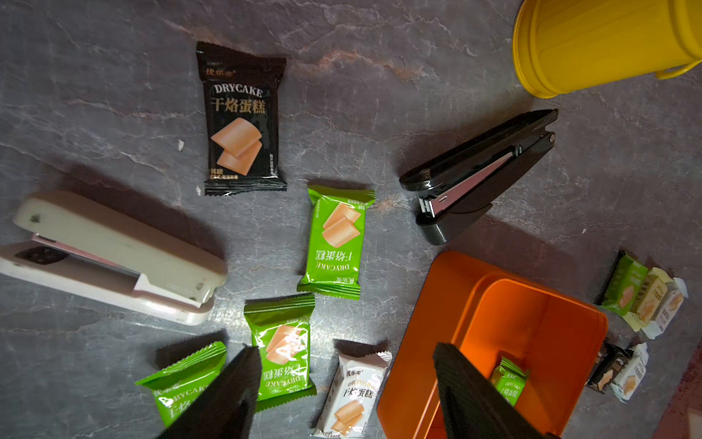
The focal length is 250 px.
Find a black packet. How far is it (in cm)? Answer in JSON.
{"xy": [240, 77], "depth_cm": 15.3}
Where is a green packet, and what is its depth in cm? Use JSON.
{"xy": [337, 231], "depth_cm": 18.8}
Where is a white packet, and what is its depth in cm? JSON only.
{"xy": [359, 375], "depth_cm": 21.9}
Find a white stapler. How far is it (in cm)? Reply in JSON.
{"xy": [93, 253], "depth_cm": 13.3}
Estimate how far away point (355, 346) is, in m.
0.23
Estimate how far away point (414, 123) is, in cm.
20.8
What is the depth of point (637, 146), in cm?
30.4
